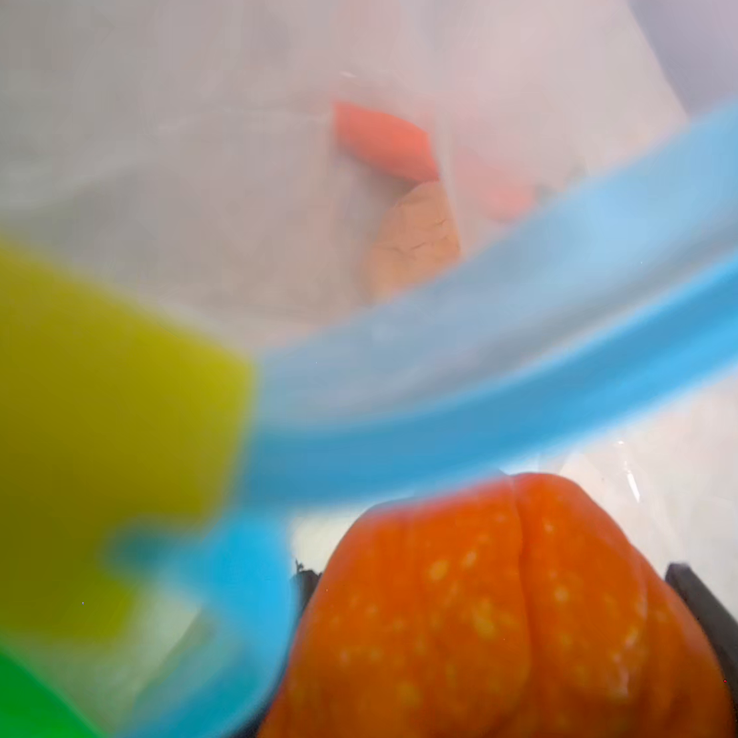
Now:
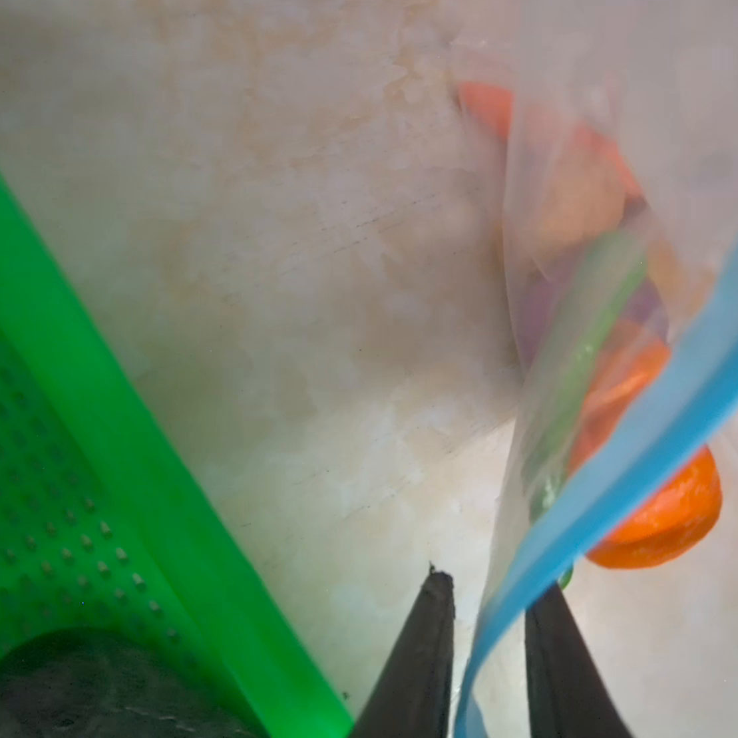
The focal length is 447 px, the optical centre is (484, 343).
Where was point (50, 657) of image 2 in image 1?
out of view
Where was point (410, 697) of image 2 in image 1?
on the gripper
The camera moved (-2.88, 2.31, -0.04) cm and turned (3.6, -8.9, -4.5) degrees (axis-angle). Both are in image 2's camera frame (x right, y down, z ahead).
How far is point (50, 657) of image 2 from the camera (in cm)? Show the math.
Match in image 1: out of view, so can't triangulate
Depth by eye ≈ 14.5 cm
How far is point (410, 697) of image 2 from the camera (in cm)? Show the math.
Match in image 1: it moves with the camera, so can't triangulate
Depth by eye ≈ 6.2 cm
